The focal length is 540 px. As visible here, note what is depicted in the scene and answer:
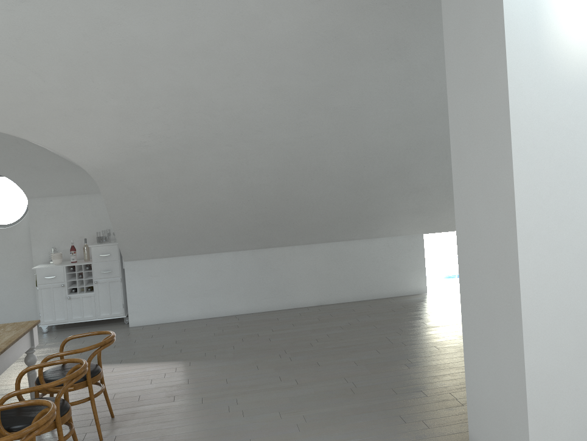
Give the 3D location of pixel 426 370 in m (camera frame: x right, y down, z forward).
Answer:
(1.23, 1.38, 5.02)

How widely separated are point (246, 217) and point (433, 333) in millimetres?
2713

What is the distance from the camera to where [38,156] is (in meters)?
7.31

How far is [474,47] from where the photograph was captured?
310 cm

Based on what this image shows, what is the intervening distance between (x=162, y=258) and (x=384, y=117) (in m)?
3.69

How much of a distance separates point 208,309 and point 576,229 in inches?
222

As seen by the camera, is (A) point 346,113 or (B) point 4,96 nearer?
(B) point 4,96

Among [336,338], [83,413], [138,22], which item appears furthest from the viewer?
[336,338]

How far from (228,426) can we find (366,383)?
4.31ft

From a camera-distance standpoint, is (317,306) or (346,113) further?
(317,306)

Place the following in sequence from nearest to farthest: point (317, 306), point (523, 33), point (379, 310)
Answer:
point (523, 33) → point (379, 310) → point (317, 306)

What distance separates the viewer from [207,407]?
4.56 m

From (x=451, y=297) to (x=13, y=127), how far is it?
598 cm

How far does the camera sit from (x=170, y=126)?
5.42m

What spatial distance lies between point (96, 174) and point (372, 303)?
4208 millimetres

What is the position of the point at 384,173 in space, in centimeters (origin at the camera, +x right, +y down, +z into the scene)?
(113, -59, 669)

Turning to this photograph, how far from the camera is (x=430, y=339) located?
5.94 metres

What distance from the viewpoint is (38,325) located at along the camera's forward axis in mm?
8047

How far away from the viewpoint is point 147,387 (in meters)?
5.13

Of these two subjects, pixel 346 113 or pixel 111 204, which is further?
pixel 111 204

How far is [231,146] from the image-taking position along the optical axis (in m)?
5.82

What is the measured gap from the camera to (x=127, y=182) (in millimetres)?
6046

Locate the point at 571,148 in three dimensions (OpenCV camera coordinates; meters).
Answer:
(1.51, -0.39, 2.89)
